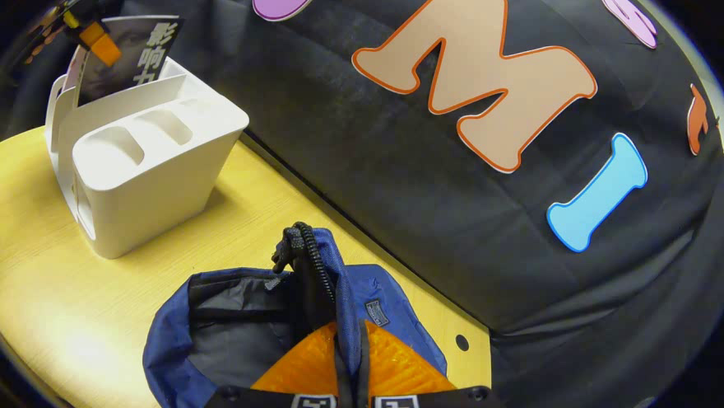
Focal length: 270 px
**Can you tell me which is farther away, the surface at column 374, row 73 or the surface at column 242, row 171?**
The surface at column 242, row 171

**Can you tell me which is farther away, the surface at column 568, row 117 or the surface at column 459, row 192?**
The surface at column 459, row 192

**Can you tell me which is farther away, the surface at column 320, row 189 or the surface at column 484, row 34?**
The surface at column 320, row 189

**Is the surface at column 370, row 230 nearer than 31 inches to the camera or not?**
Yes

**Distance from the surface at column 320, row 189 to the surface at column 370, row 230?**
6.2 inches

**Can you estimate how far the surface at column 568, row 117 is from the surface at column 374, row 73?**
13.9 inches

